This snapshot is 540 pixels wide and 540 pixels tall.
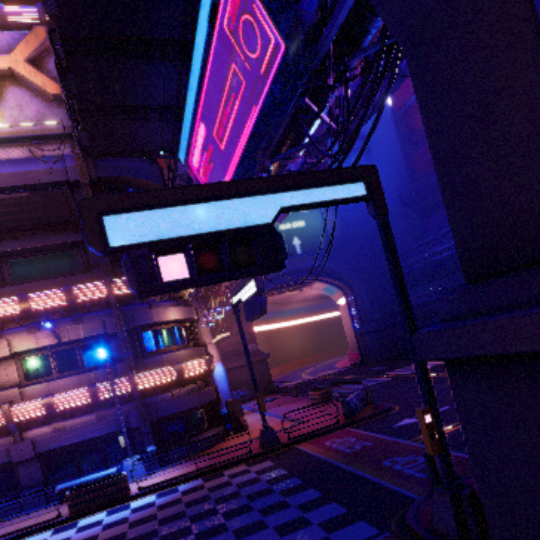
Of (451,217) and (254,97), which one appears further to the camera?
(254,97)

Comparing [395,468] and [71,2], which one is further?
[71,2]

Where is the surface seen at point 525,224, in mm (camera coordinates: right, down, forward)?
(3261, -561, 5792)

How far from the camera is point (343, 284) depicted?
54.3 meters

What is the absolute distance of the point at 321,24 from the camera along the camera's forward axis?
40.0 ft

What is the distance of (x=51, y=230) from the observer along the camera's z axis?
2419 cm

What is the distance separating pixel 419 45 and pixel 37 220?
20525 millimetres

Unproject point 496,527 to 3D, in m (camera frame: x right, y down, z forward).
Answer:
(3.47, 3.95, 6.52)

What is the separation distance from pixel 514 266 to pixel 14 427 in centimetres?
2236

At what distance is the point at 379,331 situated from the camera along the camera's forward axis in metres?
50.6

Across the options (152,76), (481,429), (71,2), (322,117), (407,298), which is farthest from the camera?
(152,76)

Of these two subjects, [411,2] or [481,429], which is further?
[411,2]

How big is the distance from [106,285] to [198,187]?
659 inches

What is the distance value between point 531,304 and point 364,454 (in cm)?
1229

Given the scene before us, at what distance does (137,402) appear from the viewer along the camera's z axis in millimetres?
23325

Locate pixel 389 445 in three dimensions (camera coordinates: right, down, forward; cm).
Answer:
(435, 640, 1619)

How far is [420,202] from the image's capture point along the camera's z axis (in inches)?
2049

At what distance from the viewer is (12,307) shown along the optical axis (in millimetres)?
22496

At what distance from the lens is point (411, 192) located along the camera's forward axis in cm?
5020

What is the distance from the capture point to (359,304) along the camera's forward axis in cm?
5356

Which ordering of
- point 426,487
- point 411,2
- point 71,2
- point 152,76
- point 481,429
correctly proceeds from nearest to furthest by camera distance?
point 481,429, point 411,2, point 426,487, point 71,2, point 152,76

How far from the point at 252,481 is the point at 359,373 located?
30.3 m

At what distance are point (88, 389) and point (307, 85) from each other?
16690 millimetres
